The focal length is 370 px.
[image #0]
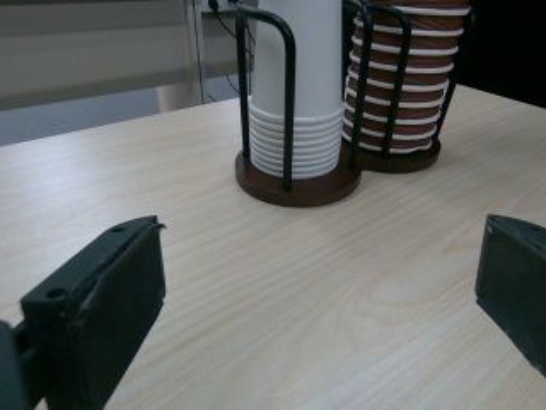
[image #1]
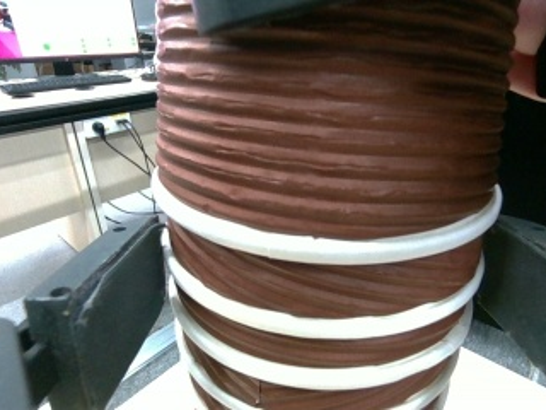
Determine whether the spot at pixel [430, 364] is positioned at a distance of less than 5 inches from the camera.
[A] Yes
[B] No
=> A
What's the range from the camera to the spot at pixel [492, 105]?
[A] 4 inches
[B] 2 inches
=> B
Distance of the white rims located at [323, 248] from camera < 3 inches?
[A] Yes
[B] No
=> A
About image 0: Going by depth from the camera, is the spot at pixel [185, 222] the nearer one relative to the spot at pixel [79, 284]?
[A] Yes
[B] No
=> B
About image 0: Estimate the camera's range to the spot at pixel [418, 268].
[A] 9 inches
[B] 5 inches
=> A
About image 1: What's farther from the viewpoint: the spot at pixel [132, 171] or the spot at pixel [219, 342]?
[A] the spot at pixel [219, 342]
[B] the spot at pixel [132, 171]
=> B
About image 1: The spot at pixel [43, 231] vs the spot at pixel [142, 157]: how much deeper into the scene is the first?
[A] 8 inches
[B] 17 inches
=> B
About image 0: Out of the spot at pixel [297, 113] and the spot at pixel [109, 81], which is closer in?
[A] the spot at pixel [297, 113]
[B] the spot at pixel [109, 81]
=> A
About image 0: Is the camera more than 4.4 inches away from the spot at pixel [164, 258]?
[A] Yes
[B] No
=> A
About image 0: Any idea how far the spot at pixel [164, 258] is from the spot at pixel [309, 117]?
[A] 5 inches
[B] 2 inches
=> A
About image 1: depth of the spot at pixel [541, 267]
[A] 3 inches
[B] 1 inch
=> A
